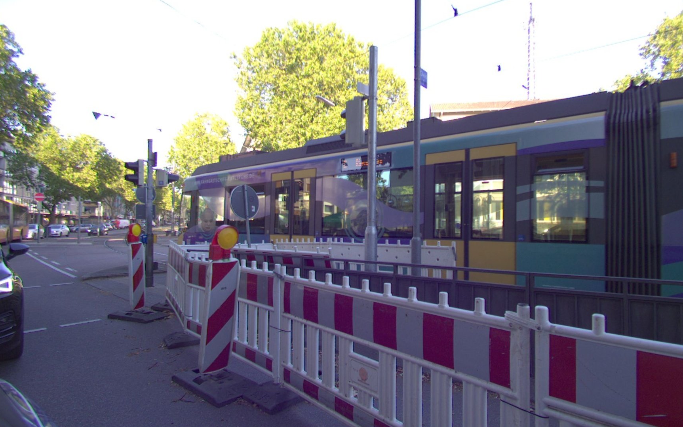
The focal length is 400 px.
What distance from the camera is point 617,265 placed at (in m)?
5.02

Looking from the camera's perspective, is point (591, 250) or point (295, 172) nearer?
point (591, 250)

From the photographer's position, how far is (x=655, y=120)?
4.80 meters

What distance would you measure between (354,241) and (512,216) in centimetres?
246

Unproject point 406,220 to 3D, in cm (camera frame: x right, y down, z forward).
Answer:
(115, 12, 704)

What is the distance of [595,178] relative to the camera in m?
5.18

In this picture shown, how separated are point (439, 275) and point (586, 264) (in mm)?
1921

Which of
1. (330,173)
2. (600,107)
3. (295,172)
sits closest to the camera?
(600,107)

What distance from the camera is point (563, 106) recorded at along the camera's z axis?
18.3 ft

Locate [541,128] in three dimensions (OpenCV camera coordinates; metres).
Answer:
(2.85, -1.18, 5.61)

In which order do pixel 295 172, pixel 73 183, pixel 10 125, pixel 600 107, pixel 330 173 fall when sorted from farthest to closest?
pixel 73 183
pixel 10 125
pixel 295 172
pixel 330 173
pixel 600 107

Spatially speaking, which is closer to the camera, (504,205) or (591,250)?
(591,250)

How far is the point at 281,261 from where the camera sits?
18.5ft

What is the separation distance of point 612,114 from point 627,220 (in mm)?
1437

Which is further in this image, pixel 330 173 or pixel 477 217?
pixel 330 173

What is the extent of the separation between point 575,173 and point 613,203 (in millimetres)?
593

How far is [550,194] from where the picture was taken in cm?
548

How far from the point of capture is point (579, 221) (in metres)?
5.32

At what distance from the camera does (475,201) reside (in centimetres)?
625

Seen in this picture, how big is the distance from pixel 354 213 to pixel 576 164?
3.89 m

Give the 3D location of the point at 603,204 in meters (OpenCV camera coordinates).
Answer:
(3.43, -0.11, 5.14)

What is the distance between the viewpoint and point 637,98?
506 centimetres

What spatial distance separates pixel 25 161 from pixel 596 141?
76301 mm
